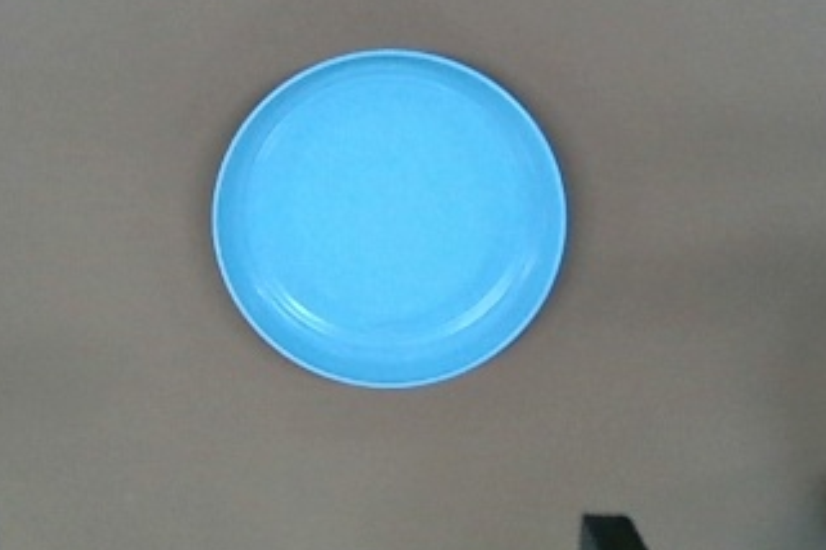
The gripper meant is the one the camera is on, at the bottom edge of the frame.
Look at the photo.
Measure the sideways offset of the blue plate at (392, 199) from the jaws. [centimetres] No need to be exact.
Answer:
right: 3
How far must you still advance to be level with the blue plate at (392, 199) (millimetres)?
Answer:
407
